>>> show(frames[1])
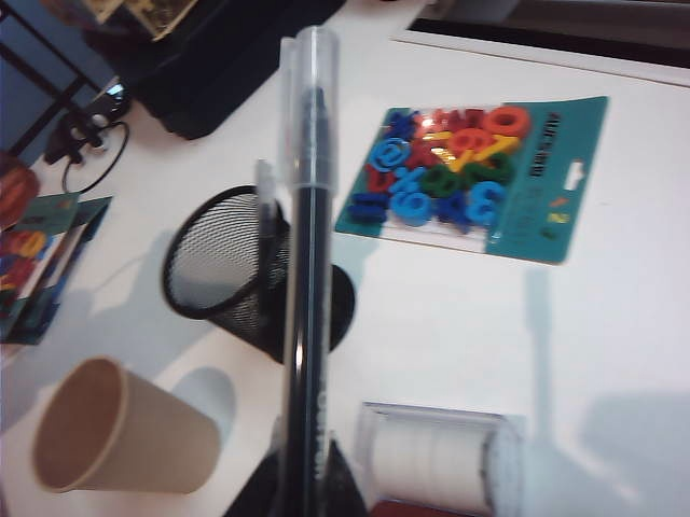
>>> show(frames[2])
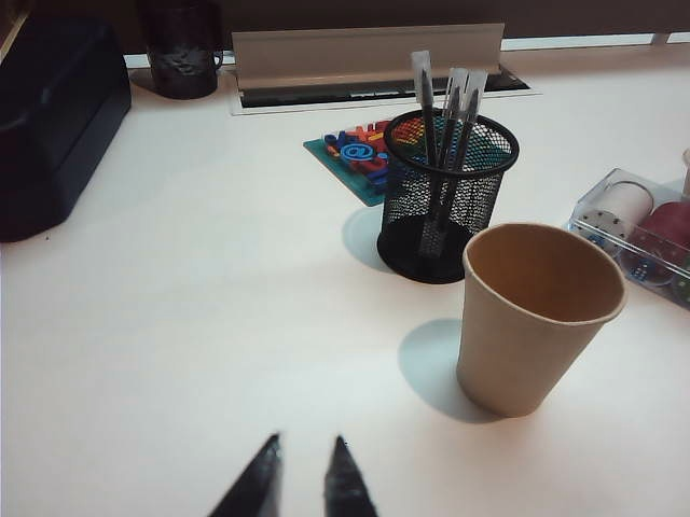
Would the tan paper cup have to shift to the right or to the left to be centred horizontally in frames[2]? Left.
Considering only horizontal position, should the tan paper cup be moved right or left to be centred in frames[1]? Right.
